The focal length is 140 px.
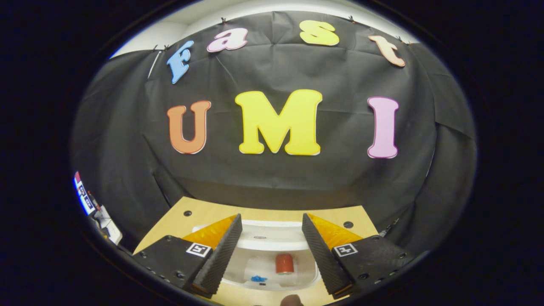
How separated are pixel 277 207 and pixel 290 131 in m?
0.438

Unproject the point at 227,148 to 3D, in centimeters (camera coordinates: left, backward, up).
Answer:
(20.3, -58.1, 4.4)

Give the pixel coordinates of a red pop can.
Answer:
(284, 263)

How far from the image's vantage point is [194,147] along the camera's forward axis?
0.591 meters

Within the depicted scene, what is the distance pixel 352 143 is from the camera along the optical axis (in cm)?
48.0

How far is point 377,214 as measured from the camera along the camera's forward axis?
56.1 cm

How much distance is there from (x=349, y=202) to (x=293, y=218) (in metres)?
0.315

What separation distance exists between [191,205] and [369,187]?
99.8 cm

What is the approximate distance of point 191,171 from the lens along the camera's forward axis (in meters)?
0.635

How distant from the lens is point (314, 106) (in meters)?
0.473

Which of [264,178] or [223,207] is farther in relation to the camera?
[223,207]

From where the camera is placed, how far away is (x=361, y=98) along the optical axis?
413 mm

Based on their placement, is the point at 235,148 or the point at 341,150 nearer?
the point at 341,150

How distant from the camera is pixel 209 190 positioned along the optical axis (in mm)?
670

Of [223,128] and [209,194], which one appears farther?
[209,194]

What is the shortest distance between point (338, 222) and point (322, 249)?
0.625 metres

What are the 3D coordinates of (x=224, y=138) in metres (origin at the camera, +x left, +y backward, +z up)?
(0.214, -0.567, 0.095)

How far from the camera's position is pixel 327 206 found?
63.0 cm
